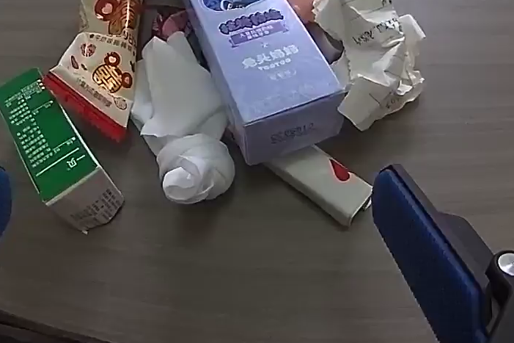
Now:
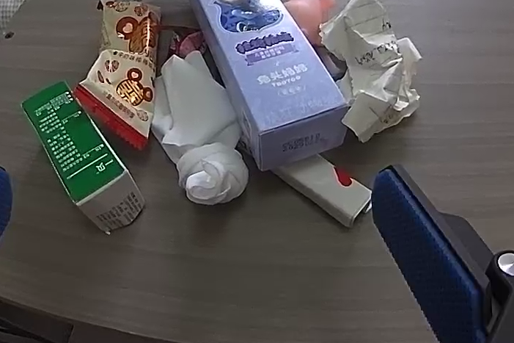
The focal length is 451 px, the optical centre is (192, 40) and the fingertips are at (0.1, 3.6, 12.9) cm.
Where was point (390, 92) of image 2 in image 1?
[391, 75]
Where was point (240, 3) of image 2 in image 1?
out of view
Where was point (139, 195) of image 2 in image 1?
[117, 192]
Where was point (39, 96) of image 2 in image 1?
[11, 85]
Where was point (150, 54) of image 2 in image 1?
[130, 36]
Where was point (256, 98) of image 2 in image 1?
[240, 85]
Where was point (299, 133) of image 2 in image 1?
[290, 123]
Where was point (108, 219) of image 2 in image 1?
[83, 218]
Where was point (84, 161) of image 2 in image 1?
[55, 156]
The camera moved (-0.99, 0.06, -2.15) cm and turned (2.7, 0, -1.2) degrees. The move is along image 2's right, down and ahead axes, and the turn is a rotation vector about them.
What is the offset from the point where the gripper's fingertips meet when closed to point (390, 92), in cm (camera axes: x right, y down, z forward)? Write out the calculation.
In image 1: (391, 75)
Lens distortion: too large to triangulate
Depth ~ 20.0 cm
Right of the camera ~ 9.4 cm
Down from the camera ~ 2.4 cm
From the fingertips = (right, down, depth) - fingertips = (9.4, 2.4, 20.0) - (0.1, 3.6, 12.9) = (9.3, -1.2, 7.1) cm
Would closing now pinch that exact spot? no
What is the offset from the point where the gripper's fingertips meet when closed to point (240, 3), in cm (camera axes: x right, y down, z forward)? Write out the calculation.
In image 1: out of view, so can't triangulate
Depth ~ 25.4 cm
Right of the camera = (x - centre x) * depth / focal length = (240 - 192) * 25.4 / 451 = 2.7 cm
Down from the camera = (y - centre y) * depth / focal length = (3 - 40) * 25.4 / 451 = -2.1 cm
From the fingertips = (right, down, depth) - fingertips = (2.7, -2.1, 25.4) - (0.1, 3.6, 12.9) = (2.6, -5.7, 12.5) cm
Would closing now pinch that exact spot? no
